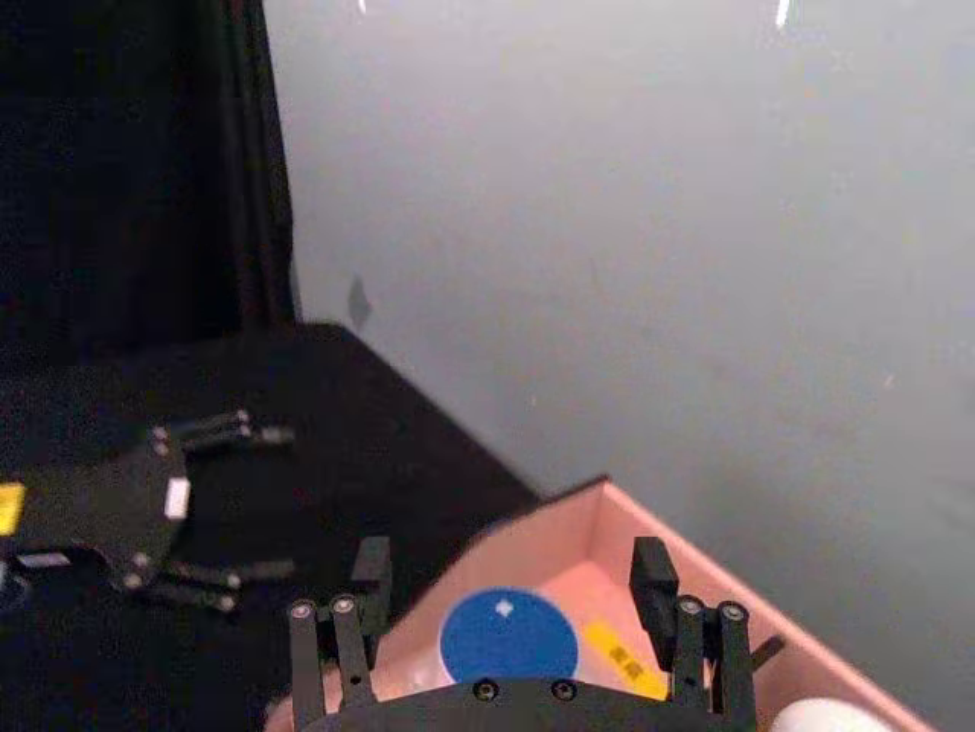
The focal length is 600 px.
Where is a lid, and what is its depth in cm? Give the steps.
Location: (506, 642)
Edge pixels: (441, 637), (574, 630)
Span in the image = √((574 − 441)² + (637 − 630)²) = 133 px
True span ≈ 5.1 cm
Distance from the camera = focal length × true span ÷ span in the image = 600 × 5.1 ÷ 133 = 23.0 cm
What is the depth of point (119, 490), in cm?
28.8
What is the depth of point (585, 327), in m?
0.43
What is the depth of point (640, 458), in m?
0.42
